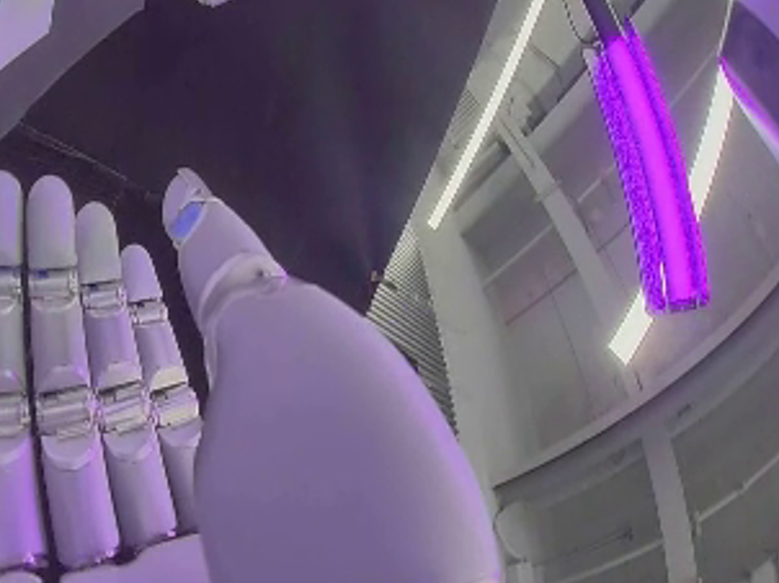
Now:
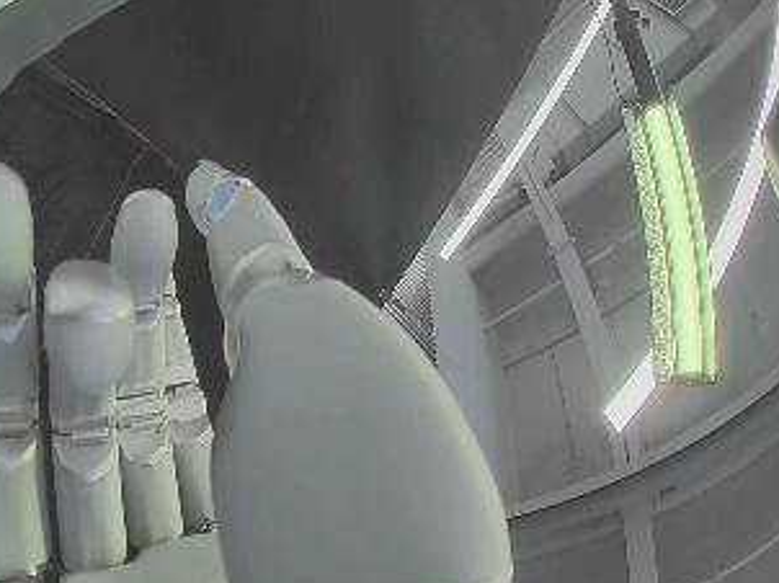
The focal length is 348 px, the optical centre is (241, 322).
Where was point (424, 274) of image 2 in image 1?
[415, 246]
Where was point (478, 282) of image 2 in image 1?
[471, 242]
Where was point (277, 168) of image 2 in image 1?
[254, 177]
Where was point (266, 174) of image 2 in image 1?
[248, 177]
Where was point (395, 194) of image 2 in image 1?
[374, 177]
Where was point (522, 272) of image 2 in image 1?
[513, 223]
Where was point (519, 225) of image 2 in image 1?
[504, 178]
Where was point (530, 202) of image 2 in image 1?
[511, 153]
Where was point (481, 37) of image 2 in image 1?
[437, 4]
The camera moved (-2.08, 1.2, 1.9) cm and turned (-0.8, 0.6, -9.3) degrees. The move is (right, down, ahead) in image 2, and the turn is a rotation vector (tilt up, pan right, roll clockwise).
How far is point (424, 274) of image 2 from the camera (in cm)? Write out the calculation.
Same point in image 1: (415, 246)
Lens distortion: too large to triangulate
Estimated depth ~ 202.0 cm
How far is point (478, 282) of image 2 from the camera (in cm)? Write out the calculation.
Same point in image 1: (471, 242)
Lens distortion: too large to triangulate
Estimated depth ~ 265.8 cm
